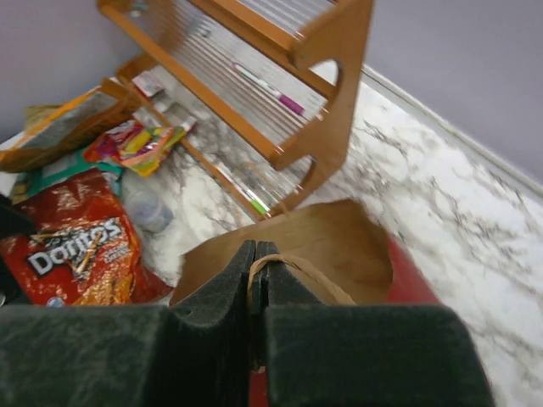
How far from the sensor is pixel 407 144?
594mm

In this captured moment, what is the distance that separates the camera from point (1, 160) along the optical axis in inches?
19.68

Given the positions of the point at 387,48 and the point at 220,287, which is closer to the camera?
the point at 220,287

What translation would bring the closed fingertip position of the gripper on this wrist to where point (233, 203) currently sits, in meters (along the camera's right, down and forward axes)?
(-0.060, -0.020, 0.424)

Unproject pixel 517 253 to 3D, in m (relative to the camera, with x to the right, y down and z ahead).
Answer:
(0.363, 0.071, 0.491)

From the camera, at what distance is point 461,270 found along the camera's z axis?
0.487m

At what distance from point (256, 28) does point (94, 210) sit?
358 millimetres

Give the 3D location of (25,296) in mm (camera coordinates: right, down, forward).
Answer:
(-401, 147, 533)

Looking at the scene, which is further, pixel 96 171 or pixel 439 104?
pixel 439 104

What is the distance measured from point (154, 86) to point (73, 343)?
740mm

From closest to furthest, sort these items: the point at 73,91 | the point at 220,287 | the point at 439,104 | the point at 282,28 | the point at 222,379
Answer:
the point at 222,379 → the point at 220,287 → the point at 282,28 → the point at 439,104 → the point at 73,91

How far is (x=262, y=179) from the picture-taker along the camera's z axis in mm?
589

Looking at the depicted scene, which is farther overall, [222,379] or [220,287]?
[220,287]

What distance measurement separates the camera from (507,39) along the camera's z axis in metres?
0.451

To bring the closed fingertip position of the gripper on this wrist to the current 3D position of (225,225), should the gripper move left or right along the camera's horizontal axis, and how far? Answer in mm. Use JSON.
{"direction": "left", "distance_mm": 72}

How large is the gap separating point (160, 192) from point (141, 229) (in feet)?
0.244

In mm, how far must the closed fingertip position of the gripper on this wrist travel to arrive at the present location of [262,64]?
408

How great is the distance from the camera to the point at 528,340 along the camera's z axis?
1.439 ft

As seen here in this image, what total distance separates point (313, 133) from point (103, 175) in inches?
12.95

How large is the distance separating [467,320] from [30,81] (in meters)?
0.900

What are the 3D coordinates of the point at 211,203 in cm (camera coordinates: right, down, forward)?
(-10.6, -0.2, 57.7)

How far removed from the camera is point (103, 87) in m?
0.483

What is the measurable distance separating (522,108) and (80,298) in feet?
2.310

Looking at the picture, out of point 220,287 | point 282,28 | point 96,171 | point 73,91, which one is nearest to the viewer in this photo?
point 220,287

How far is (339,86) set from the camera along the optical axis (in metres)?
0.392

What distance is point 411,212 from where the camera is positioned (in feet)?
1.757

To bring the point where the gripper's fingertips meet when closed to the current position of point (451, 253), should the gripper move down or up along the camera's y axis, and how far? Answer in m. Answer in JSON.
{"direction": "down", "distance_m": 0.055}
